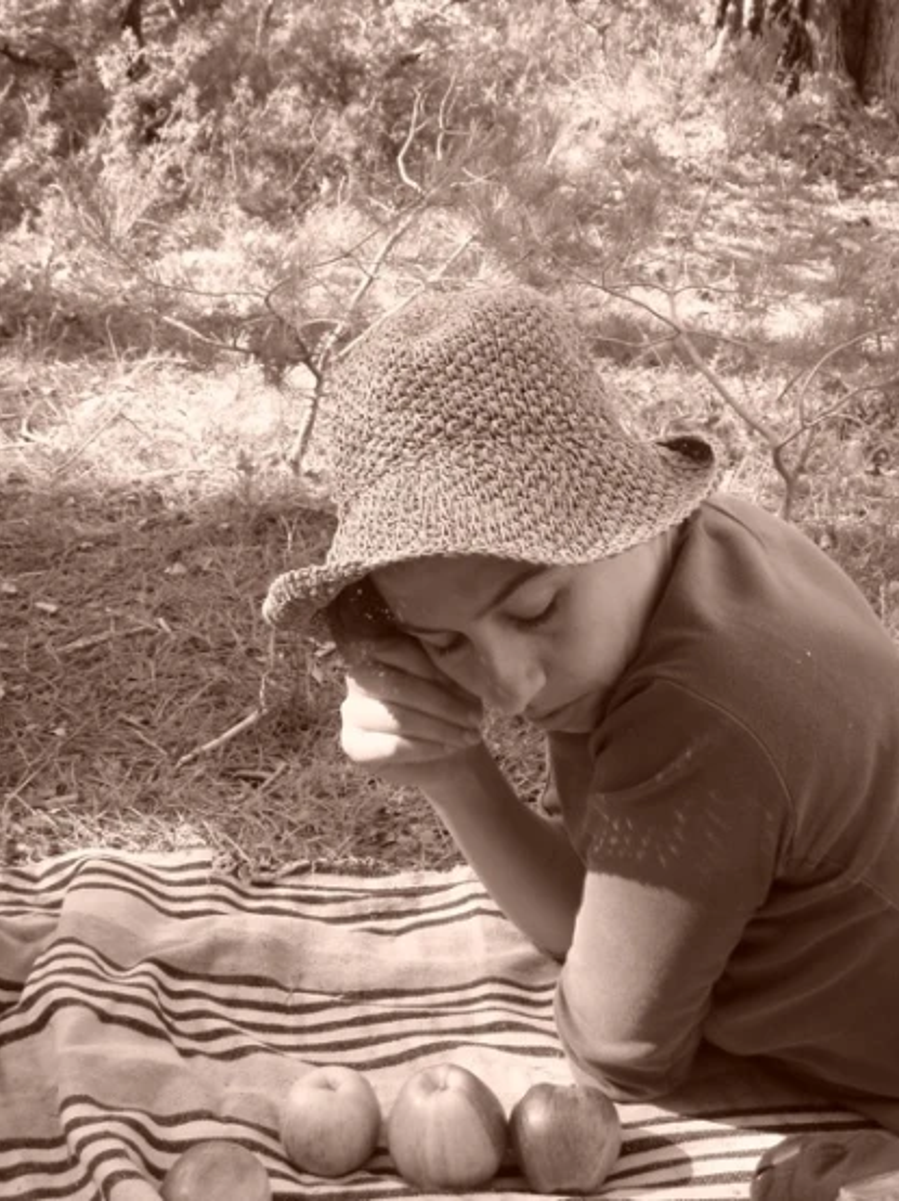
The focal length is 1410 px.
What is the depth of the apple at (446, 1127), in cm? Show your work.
Edge pixels: (446, 1065), (446, 1190)
Physical size ≈ 19.1 cm
Apparent size = 1190 − 1065 = 125 px
Depth = focal length × physical size ÷ apparent size = 1410 × 19.1 ÷ 125 = 215.4 cm
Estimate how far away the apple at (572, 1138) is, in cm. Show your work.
Edge pixels: (511, 1135), (621, 1135)
Physical size ≈ 16.8 cm
Apparent size = 621 − 511 = 110 px
Depth = focal length × physical size ÷ apparent size = 1410 × 16.8 ÷ 110 = 215.3 cm
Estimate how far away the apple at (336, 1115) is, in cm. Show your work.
Edge pixels: (330, 1067), (330, 1177)
Physical size ≈ 17.1 cm
Apparent size = 1177 − 1067 = 110 px
Depth = focal length × physical size ÷ apparent size = 1410 × 17.1 ÷ 110 = 219.2 cm
